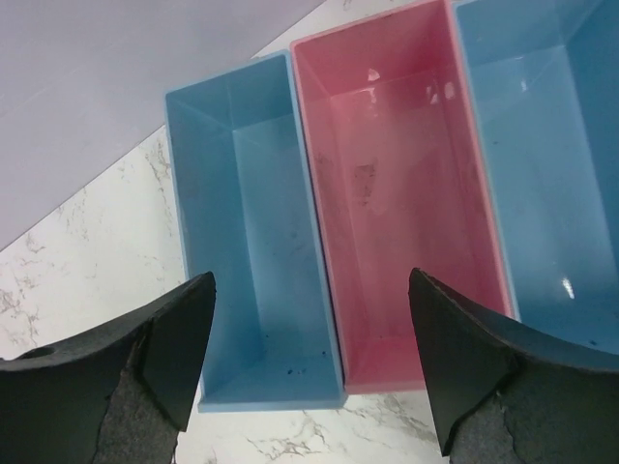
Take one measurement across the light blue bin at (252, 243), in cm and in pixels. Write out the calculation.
Real span ≈ 17.1 cm
Edge pixels: (222, 74), (274, 409)
Span in the image = √((274 − 222)² + (409 − 74)²) = 339 px
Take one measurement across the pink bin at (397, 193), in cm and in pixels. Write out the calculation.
Real span ≈ 7.3 cm
Edge pixels: (318, 211), (486, 184)
Span in the image = √((486 − 318)² + (211 − 184)²) = 170 px
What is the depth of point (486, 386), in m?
0.082
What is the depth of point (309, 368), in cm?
21.6
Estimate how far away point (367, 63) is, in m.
0.211
